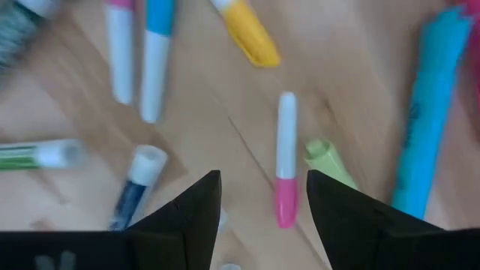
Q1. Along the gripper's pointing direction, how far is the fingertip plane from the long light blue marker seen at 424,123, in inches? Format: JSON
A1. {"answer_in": 1.0}

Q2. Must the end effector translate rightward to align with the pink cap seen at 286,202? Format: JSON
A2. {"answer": true}

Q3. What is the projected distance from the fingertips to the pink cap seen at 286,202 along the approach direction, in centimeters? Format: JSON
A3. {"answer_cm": 3.2}

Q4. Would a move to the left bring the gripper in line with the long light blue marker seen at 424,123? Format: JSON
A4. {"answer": false}

